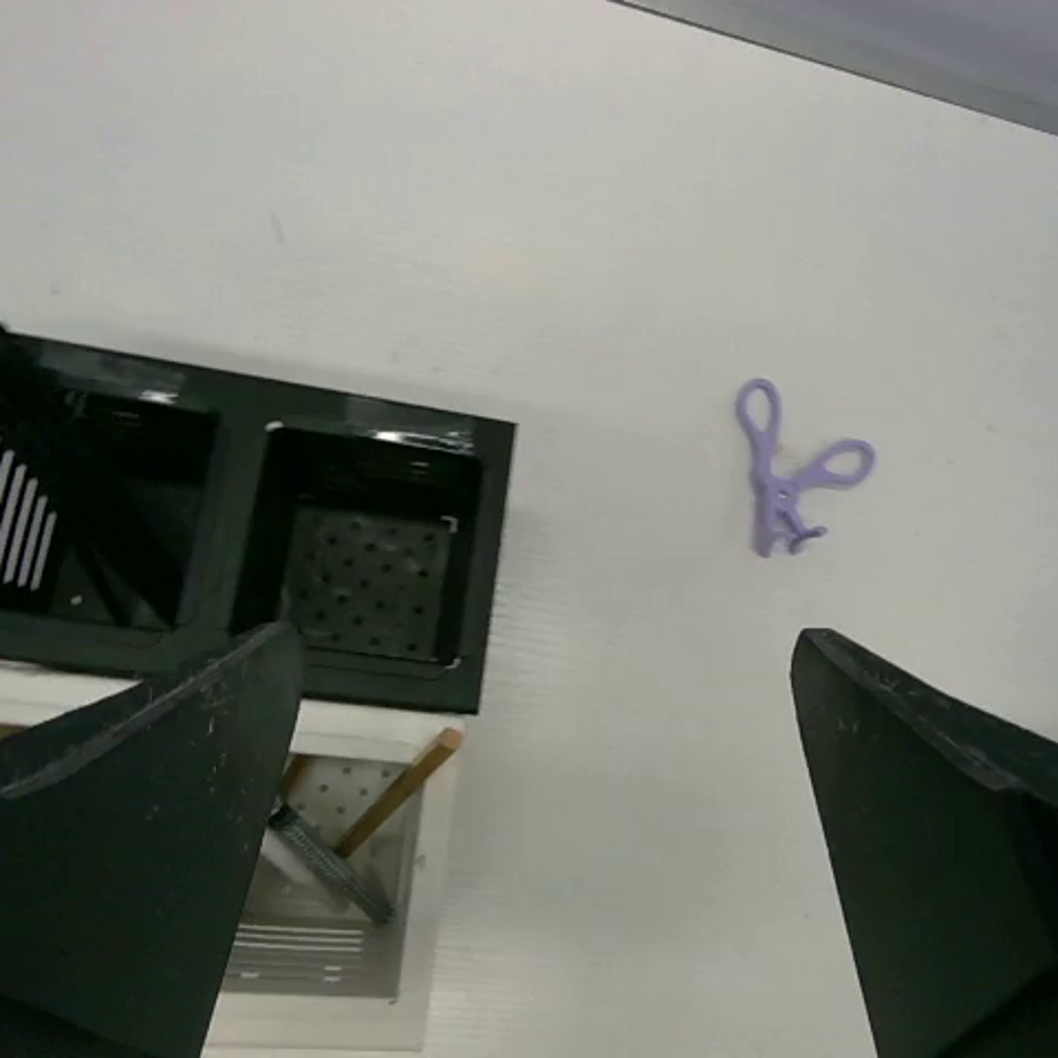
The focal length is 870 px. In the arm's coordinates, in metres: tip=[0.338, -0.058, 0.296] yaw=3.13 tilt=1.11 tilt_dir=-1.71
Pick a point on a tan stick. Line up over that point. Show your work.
Tan stick: at (404, 790)
Going straight down, the gripper lands at: (454, 683)
Gap right in the picture ≈ -0.015 m
Gap up in the picture ≈ -0.036 m
Picture right, in the arm's axes = (cos(yaw), sin(yaw)) = (cos(3.13), sin(3.13)) = (-1.000, 0.012)
Picture up, in the arm's axes = (-sin(yaw), cos(yaw)) = (-0.012, -1.000)
Move = gap right * picture right + gap up * picture up = -0.015 * (-1.000, 0.012) + (-0.036) * (-0.012, -1.000) = (0.015, 0.036) m
New position = tip + move = (0.338, -0.058) + (0.015, 0.036) = (0.353, -0.022) m
Distance to move = sqrt(0.015^2 + 0.036^2) = 0.039 m
Lined up to begin with (within 0.02 m)? 0.039 >= 0.02, so no
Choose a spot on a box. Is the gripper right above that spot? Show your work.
Box: at (490, 554)
Going straight down, the gripper lands at: (454, 683)
Gap right in the picture ≈ 0.010 m
Gap up in the picture ≈ 0.045 m
Picture right, in the arm's axes = (cos(yaw), sin(yaw)) = (cos(3.13), sin(3.13)) = (-1.000, 0.012)
Picture up, in the arm's axes = (-sin(yaw), cos(yaw)) = (-0.012, -1.000)
Move = gap right * picture right + gap up * picture up = 0.010 * (-1.000, 0.012) + 0.045 * (-0.012, -1.000) = (-0.011, -0.045) m
New position = tip + move = (0.338, -0.058) + (-0.011, -0.045) = (0.327, -0.103) m
Distance to move = sqrt((-0.011)^2 + (-0.045)^2) = 0.046 m
Lined up (within 0.02 m)? 0.046 >= 0.02, so no
